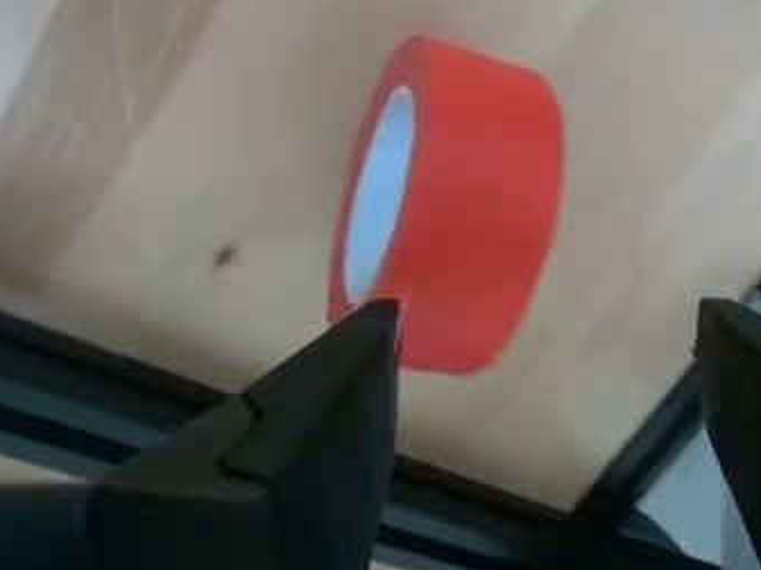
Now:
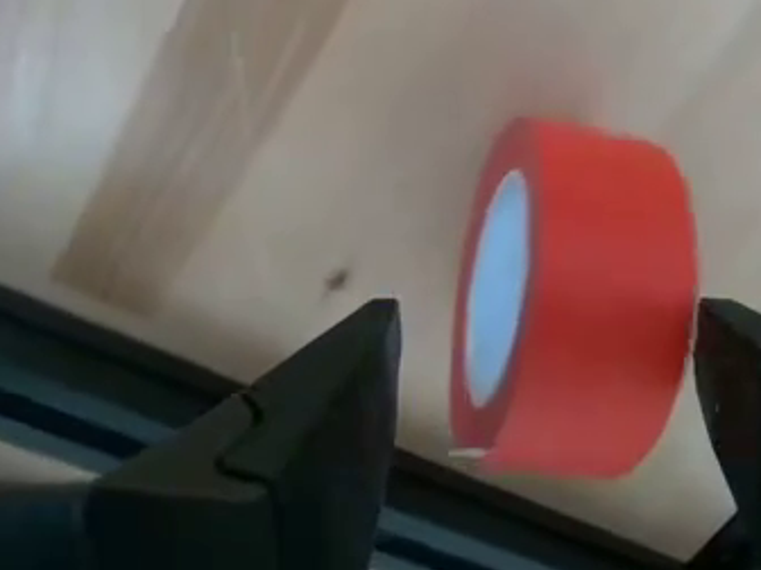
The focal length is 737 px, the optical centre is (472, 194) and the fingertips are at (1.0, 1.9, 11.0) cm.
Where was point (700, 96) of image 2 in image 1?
[559, 67]
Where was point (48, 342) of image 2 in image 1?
out of view
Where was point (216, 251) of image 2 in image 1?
[103, 229]
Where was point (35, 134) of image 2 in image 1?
out of view
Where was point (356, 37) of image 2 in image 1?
[236, 20]
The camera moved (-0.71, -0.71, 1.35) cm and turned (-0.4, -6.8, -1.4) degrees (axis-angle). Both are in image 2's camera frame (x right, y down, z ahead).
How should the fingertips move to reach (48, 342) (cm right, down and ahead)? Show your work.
In image 1: out of view, so can't triangulate
Depth ≈ 14.6 cm
Right of the camera = (x - centre x) * depth / focal length = (48 - 472) * 14.6 / 737 = -8.4 cm
Down from the camera = (y - centre y) * depth / focal length = (342 - 194) * 14.6 / 737 = 2.9 cm
Offset = (right, down, depth) - fingertips = (-8.4, 2.9, 14.6) - (1.0, 1.9, 11.0) = (-9.4, 1.0, 3.6) cm
Would the fingertips close on that exact spot? no
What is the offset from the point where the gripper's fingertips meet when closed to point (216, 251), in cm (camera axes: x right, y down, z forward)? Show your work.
In image 1: (103, 229)
Lens distortion: small
Corrected for the turn = (103, 229) rotated by (0.4, 6.8, 1.4) degrees = (206, 215)
Disparity in y = 215 - 251 = -36 px
Pixels from centre = 215 - 194 = 21 px
Depth = (focal length * move down - pixels from centre * move ahead) / disparity = (737 * (-0.71) - 21 * 1.35) / (-36) = (-523.27 - 28.35) / (-36) = -551.62 / (-36) = 15.3 cm
Right of the camera = (x - centre x) * depth / focal length = (216 - 472) * 15.3 / 737 = -5.3 cm
Down from the camera = (y - centre y) * depth / focal length = (251 - 194) * 15.3 / 737 = 1.2 cm
Offset = (right, down, depth) - fingertips = (-5.3, 1.2, 15.3) - (1.0, 1.9, 11.0) = (-6.3, -0.7, 4.3) cm
Would the fingertips close on that exact spot? no
